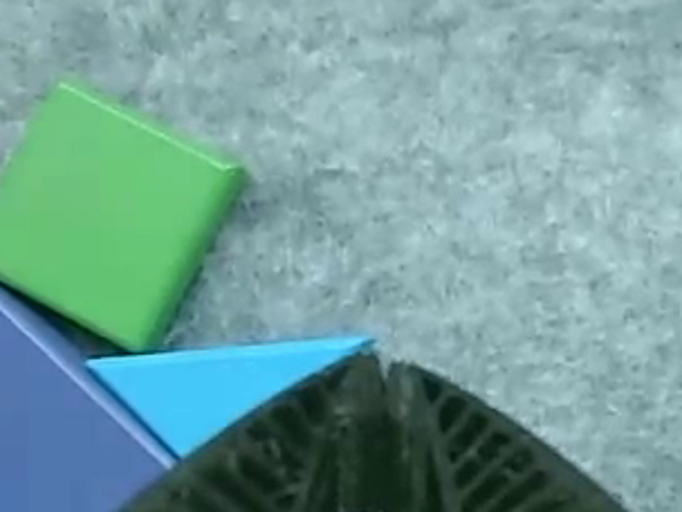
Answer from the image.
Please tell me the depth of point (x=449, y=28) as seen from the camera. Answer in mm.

175 millimeters

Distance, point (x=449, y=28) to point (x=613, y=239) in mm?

47 millimeters

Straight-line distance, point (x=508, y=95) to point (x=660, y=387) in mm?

55 millimeters

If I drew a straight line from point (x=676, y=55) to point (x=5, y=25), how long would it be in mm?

119 millimeters

